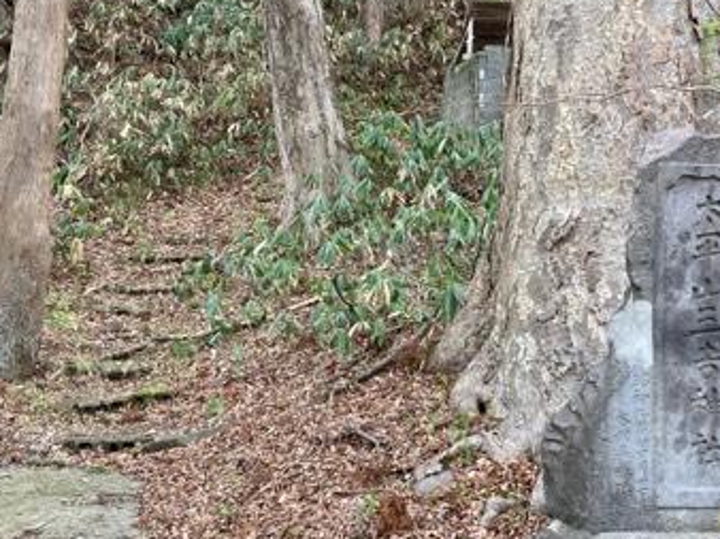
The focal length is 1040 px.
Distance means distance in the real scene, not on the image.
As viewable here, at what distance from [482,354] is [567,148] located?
114 cm

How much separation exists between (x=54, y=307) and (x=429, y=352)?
5.12 metres

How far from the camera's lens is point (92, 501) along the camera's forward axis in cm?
639

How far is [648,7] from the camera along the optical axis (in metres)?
4.93

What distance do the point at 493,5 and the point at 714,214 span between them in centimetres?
953

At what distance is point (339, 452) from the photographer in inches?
221

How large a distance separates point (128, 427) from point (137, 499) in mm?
1682

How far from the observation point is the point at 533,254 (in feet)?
16.6

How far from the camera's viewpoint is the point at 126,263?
1148 cm

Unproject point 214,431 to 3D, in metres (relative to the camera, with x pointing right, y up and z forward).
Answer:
(-1.02, -1.13, 7.37)

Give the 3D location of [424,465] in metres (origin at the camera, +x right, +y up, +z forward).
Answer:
(0.31, -0.93, 4.99)

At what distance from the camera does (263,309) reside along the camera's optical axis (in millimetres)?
9599

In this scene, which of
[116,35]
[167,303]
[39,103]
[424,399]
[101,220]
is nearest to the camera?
[424,399]

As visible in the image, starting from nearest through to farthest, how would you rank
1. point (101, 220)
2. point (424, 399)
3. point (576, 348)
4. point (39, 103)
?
1. point (576, 348)
2. point (424, 399)
3. point (39, 103)
4. point (101, 220)

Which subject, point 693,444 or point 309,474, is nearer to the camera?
point 693,444

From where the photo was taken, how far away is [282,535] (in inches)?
191

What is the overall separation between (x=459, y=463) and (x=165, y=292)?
635 centimetres

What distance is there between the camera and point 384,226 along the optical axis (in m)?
9.37

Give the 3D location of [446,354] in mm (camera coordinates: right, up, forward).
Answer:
(491, -482, 5933)

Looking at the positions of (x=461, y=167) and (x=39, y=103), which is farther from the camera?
(x=461, y=167)

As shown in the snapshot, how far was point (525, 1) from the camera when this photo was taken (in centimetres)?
534

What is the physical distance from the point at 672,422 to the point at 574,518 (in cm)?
42

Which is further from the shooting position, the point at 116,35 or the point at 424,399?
the point at 116,35
